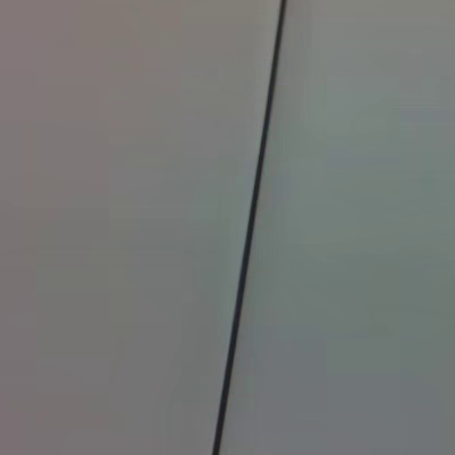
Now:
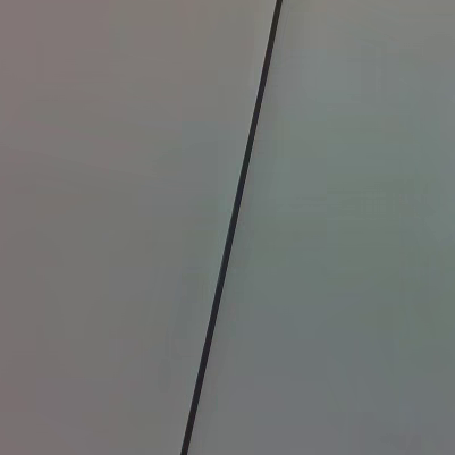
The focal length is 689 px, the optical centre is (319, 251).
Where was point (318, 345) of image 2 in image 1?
[347, 376]
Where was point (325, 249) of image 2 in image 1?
[347, 270]
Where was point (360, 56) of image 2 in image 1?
[372, 61]
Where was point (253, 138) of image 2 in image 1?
[263, 157]
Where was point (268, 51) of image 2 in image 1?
[274, 64]
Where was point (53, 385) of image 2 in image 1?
[58, 439]
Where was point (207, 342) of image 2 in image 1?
[225, 380]
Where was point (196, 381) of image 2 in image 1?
[217, 424]
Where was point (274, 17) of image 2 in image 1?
[278, 27]
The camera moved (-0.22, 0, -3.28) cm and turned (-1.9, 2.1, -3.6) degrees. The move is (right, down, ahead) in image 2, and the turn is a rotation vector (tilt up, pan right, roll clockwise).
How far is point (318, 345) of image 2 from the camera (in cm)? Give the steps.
In image 1: (347, 376)
Lens distortion: small
With the camera's turn undone = (347, 376) rotated by (1.9, -2.1, 3.6) degrees = (315, 353)
Disparity in y = 353 - 345 = 8 px, too small to triangulate
Estimated depth ≈ 39.8 cm
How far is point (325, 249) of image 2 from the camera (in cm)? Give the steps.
In image 1: (347, 270)
Lens distortion: small
With the camera's turn undone = (347, 270) rotated by (1.9, -2.1, 3.6) degrees = (321, 248)
Disparity in x = 321 - 325 = -4 px, too small to triangulate
Estimated depth ≈ 40.9 cm
